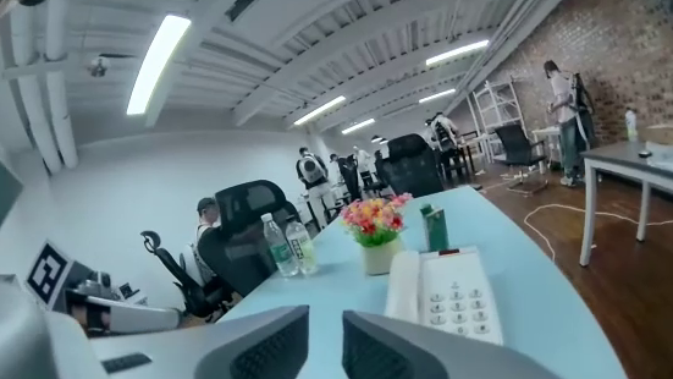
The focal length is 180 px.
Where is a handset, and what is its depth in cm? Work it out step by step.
Location: (406, 285)
Edges: (388, 285), (419, 286)
Span in the image = √((419 - 388)² + (286 - 285)²) = 31 px
True span ≈ 5.2 cm
Depth = focal length · true span / span in the image = 180 · 5.2 / 31 = 30.2 cm
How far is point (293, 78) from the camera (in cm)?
248.2
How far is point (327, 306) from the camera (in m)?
0.405
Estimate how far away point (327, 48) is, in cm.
212.0
